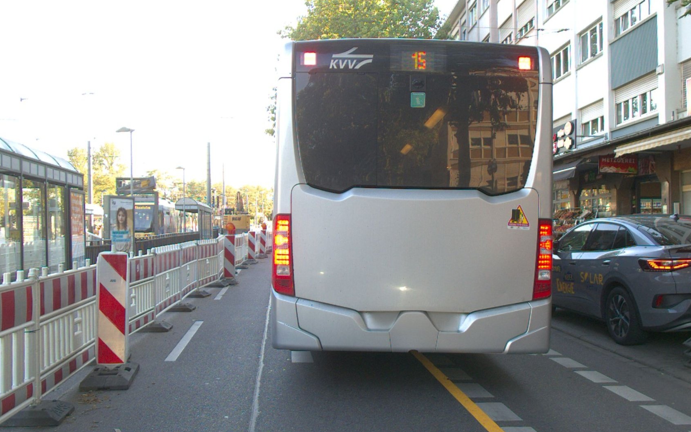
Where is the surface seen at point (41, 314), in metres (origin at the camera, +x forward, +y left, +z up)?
(5.18, 2.39, -0.74)

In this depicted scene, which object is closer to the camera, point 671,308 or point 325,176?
point 325,176

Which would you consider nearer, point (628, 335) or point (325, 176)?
point (325, 176)

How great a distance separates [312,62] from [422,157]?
49.5 inches

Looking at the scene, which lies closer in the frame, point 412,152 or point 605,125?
point 412,152

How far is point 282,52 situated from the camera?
18.2 feet

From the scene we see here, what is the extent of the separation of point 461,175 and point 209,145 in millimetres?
54474

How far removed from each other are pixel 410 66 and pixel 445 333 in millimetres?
2236

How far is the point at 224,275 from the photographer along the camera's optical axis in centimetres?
1623

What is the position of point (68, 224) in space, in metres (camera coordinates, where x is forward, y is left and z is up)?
(14.68, 6.15, -0.18)

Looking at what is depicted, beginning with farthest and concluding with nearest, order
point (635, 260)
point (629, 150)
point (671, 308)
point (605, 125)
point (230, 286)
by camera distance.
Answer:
point (605, 125), point (629, 150), point (230, 286), point (635, 260), point (671, 308)

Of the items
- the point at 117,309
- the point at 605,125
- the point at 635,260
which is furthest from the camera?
the point at 605,125

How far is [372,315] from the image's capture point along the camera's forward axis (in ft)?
18.8

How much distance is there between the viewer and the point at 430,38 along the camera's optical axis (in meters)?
5.77

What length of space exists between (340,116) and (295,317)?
1.69 metres

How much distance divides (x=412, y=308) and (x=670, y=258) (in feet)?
12.9

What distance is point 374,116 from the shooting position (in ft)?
18.6

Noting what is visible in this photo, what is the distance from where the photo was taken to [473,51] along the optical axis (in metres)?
5.78

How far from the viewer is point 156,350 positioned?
7882 mm

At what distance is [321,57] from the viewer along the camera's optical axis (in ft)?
18.7

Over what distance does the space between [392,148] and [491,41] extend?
1.29m

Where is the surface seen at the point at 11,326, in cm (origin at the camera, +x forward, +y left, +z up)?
(461, 233, -74)

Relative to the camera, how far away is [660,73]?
62.3 feet
